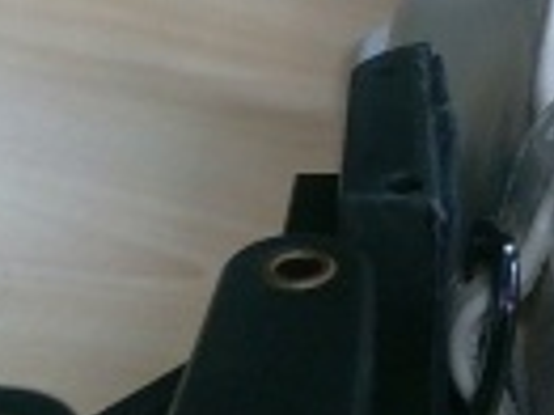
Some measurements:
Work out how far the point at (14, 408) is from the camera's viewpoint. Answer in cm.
6.7

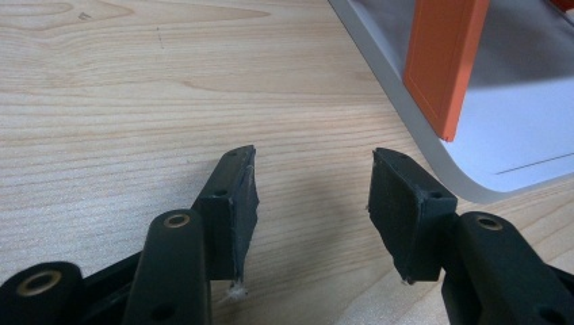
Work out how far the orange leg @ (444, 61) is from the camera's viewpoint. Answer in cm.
12.5

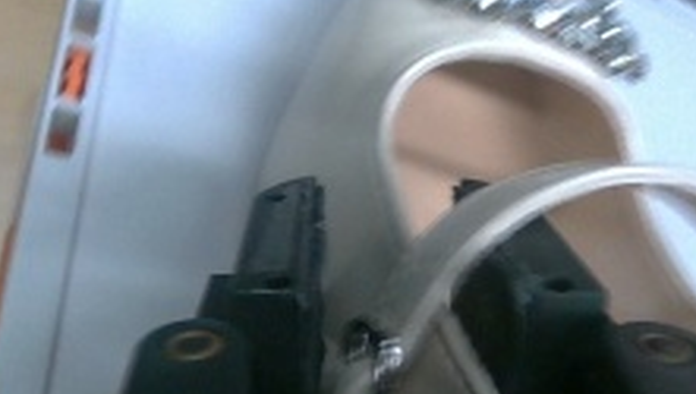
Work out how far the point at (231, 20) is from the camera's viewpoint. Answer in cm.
15.7

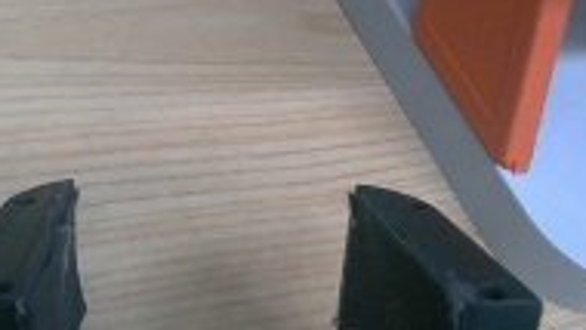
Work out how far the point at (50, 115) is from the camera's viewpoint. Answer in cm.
12.2

